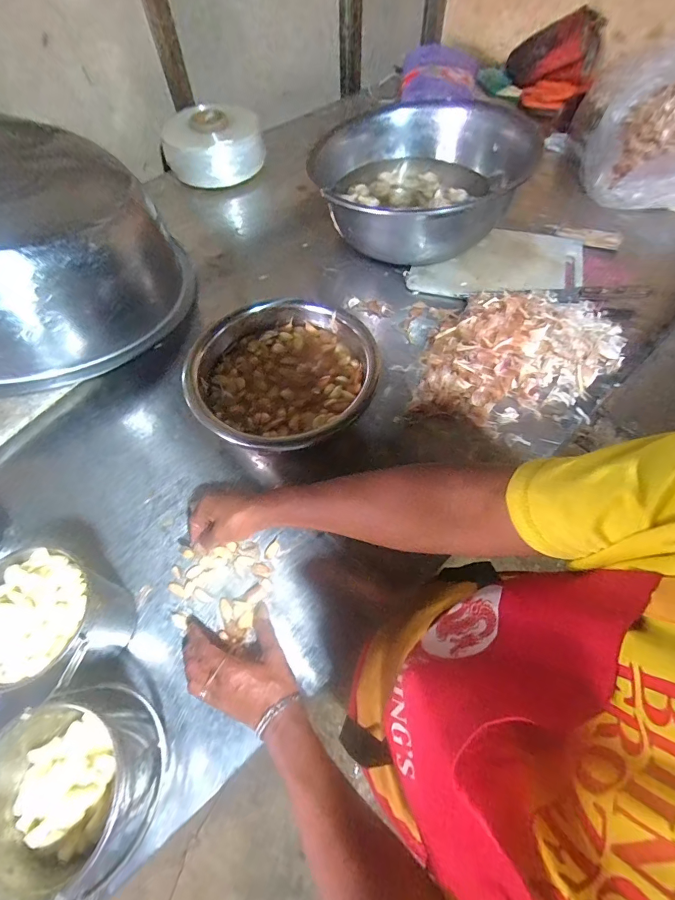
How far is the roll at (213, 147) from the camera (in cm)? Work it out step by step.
Edges: (161, 147), (265, 147)
Real size ≈ 26.8 cm
Apparent size = 265 - 161 = 104 px
Focal length ≈ 390 px
Depth = focal length · real size / apparent size = 390 · 26.8 / 104 = 100.5 cm
